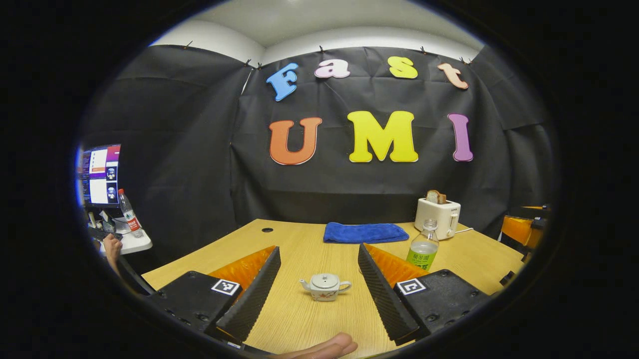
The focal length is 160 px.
Is the spot at x=411, y=111 less than 100 centimeters from the camera? Format: JSON -> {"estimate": true}
Please tell me the depth of the spot at x=329, y=201 as seen from the camera. Report lengths in centimeters. Round it. Format: JSON -> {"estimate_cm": 76}
whether the spot at x=240, y=230 is farther from the viewer than the spot at x=262, y=140
Format: JSON -> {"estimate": false}
distance camera the spot at x=312, y=132
Report lengths in centimeters. Round it. Format: JSON -> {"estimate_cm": 81}
How far off is the spot at x=250, y=276 from whoever took this picture (centimeters)? Round it. Format: JSON -> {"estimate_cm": 8}
